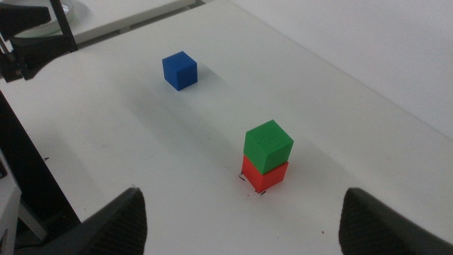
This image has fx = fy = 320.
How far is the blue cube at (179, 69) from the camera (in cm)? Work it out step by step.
Physical size ≈ 6.6 cm
Edge pixels: (172, 55), (188, 85)
Size in the image = sqrt((188 - 172)^2 + (85 - 55)^2) = 34 px
Depth = focal length * physical size / size in the image = 320 * 6.6 / 34 = 62.1 cm
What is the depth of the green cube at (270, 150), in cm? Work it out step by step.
Physical size ≈ 6.7 cm
Edge pixels: (253, 129), (282, 163)
Size in the image = sqrt((282 - 253)^2 + (163 - 129)^2) = 45 px
Depth = focal length * physical size / size in the image = 320 * 6.7 / 45 = 47.6 cm
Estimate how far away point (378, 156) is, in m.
0.578
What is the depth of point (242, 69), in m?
0.716
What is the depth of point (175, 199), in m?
0.489
